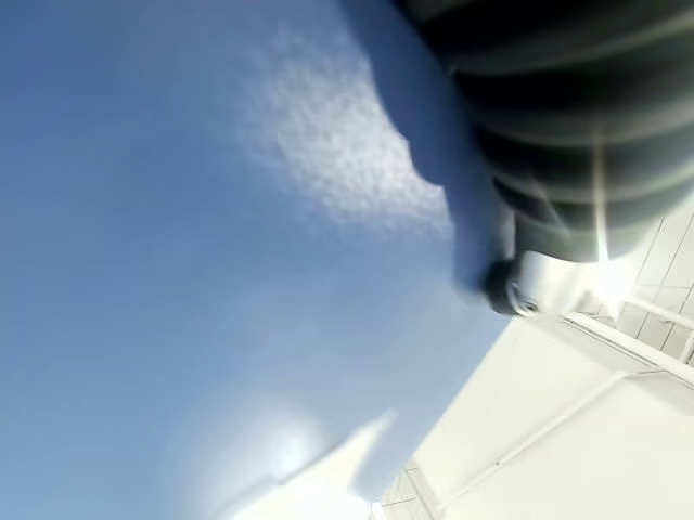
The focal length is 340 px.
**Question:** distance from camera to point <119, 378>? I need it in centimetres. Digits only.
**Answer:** 7

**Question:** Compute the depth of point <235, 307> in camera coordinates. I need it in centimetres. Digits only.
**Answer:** 8

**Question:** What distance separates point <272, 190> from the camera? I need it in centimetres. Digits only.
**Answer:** 7

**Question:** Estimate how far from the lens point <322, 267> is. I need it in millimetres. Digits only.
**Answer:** 79

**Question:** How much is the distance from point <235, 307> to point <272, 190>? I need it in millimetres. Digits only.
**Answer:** 28

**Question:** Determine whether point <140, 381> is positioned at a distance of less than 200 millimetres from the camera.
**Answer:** Yes

